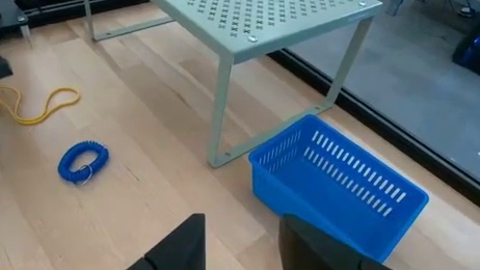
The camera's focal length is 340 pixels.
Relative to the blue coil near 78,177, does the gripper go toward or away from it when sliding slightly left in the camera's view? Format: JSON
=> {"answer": "toward"}
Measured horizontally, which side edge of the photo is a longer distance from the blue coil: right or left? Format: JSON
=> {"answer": "right"}
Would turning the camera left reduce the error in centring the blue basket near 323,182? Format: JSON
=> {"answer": "no"}
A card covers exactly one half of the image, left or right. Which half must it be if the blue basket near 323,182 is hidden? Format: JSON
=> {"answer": "right"}
